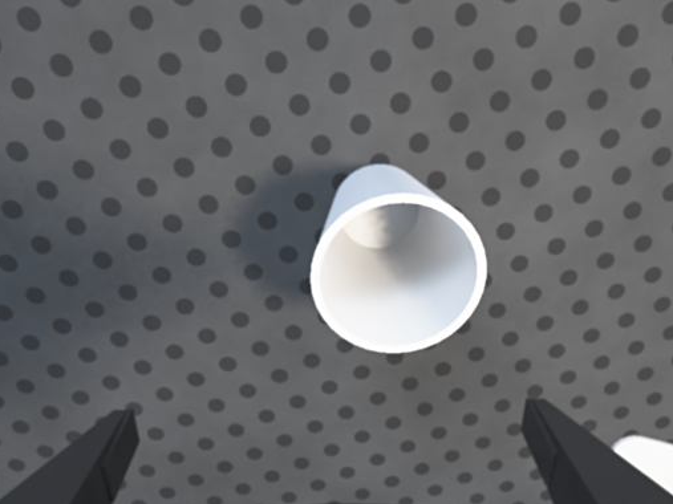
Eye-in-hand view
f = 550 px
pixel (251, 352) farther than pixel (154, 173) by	4 cm
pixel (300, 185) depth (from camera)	28 cm
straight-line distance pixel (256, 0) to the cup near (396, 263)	14 cm
